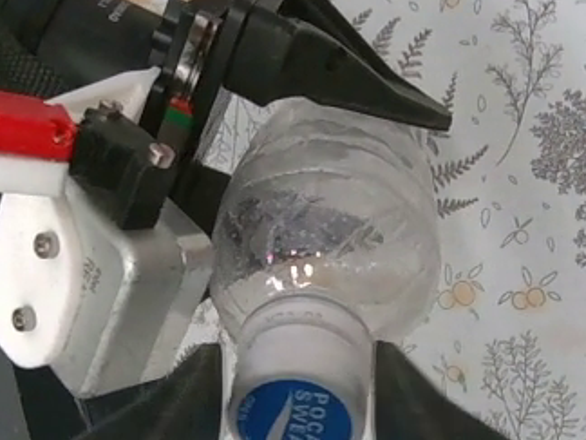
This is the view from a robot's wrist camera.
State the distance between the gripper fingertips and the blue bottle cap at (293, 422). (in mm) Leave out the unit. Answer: 13
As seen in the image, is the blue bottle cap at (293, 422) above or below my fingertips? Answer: below
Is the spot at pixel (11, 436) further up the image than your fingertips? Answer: no
